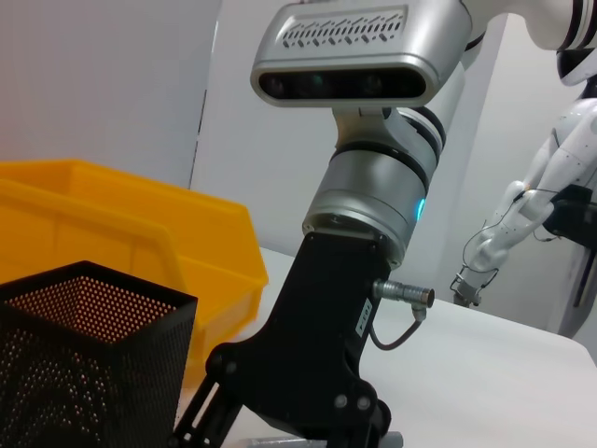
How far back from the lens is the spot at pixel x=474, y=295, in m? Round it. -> About 1.95 m.
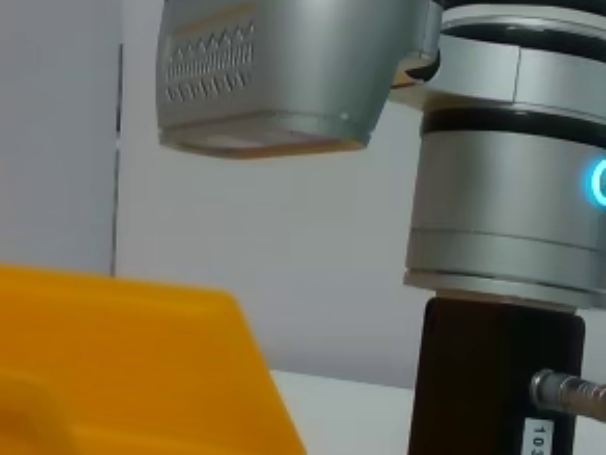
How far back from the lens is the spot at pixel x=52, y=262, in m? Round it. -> About 0.82 m.
